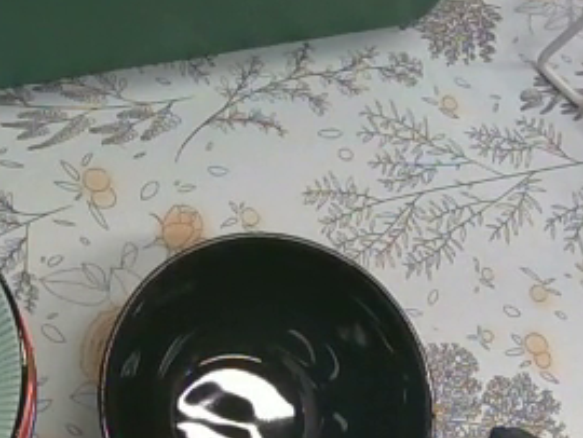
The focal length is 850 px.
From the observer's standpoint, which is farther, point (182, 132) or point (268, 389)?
point (182, 132)

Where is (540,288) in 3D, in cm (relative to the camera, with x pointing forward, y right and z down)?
(38.8, 11.2, 3.2)

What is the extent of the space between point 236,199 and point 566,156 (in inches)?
6.62

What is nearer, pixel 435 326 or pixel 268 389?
pixel 268 389

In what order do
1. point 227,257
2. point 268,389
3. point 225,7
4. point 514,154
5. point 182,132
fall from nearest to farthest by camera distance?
point 227,257 → point 268,389 → point 225,7 → point 182,132 → point 514,154

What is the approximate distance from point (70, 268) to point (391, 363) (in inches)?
4.99

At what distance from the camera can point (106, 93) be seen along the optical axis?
1.157 ft

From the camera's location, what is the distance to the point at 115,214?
1.098 ft

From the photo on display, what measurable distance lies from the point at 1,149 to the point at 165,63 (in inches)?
3.12

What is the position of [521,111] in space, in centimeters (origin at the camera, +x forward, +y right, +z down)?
(41.9, 10.9, -5.0)

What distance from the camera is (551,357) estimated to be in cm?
37.6

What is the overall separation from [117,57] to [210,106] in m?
0.044

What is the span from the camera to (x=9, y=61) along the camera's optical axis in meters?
0.315

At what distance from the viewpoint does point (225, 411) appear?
30.5cm

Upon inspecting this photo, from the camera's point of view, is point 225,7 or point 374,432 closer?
point 374,432

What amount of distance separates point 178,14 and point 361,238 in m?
0.118

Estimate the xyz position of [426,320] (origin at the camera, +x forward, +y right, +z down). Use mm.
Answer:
(363, 57, 44)

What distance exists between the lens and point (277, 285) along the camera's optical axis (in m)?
0.297

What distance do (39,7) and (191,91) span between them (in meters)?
0.091

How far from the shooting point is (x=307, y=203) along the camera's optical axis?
1.195ft

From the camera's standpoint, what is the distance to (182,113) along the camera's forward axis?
0.360 meters

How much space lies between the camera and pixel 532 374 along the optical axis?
37.0 cm

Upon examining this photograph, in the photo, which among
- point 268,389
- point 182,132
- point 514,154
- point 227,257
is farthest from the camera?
point 514,154
